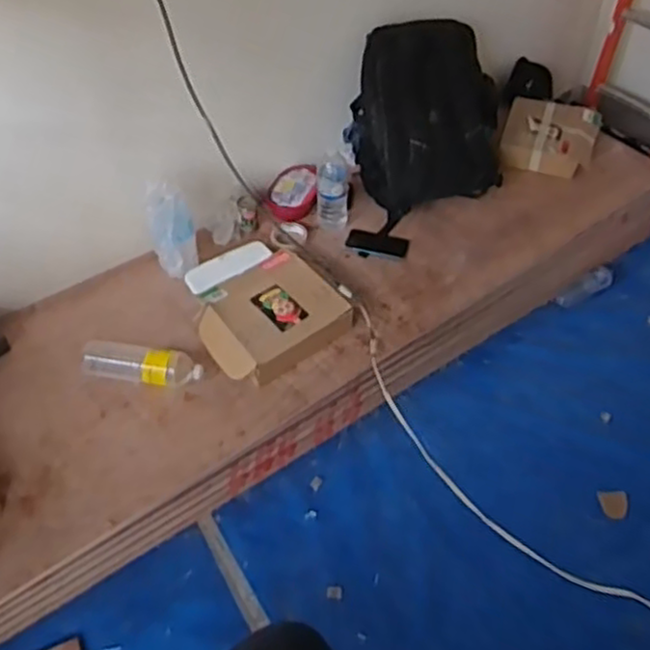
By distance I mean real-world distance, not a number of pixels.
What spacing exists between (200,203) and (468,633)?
3.852 ft

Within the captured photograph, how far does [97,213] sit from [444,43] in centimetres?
97.1

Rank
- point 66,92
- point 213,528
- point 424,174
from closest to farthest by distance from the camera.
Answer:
point 66,92, point 213,528, point 424,174

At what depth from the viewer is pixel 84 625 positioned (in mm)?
1442

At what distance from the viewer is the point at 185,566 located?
1508 mm

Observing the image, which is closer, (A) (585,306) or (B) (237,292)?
(B) (237,292)

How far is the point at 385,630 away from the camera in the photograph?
1.447m

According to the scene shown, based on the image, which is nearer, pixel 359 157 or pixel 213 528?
pixel 213 528

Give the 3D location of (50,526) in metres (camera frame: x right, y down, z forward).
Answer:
(-0.504, 0.356, 1.371)

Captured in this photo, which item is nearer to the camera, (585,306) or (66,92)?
(66,92)

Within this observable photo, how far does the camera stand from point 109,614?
1461 mm

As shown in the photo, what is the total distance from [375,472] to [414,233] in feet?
1.973

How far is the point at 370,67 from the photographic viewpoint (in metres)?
1.806

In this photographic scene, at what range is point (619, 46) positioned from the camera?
7.260 ft

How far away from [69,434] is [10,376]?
0.256 metres

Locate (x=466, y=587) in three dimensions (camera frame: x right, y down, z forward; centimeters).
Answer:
(27.9, 50.2, 147.3)

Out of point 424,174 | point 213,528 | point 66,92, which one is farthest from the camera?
point 424,174

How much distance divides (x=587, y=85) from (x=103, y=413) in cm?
188.3

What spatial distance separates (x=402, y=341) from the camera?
63.74 inches

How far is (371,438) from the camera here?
169.8 cm

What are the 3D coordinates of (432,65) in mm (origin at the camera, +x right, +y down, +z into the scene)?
(284, -695, 1808)

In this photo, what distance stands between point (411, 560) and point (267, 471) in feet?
1.186

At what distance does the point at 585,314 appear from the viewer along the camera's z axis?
195.2 cm
